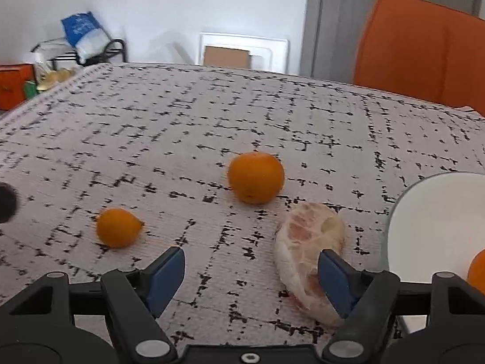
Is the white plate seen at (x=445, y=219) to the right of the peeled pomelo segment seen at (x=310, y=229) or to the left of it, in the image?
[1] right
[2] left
1
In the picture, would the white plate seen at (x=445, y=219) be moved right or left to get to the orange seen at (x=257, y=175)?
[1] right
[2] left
2
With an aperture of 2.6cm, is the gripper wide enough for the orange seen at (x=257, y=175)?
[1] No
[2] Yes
1
